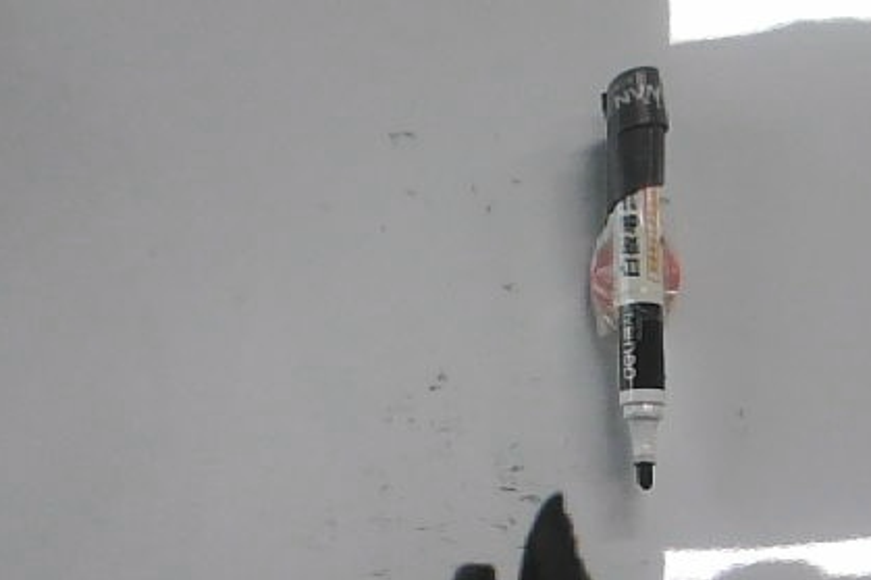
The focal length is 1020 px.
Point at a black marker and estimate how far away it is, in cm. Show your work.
Position in the image: (632, 100)
Opposite edges: (634, 69), (648, 487)
Span in the image = sqrt((648 - 634)^2 + (487 - 69)^2) = 418 px
Actual span: about 13.8 cm
Distance from the camera = focal length * actual span / span in the image = 1020 * 13.8 / 418 = 33.7 cm
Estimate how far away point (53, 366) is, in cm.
36.8
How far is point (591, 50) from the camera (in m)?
0.377
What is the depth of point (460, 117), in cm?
37.6
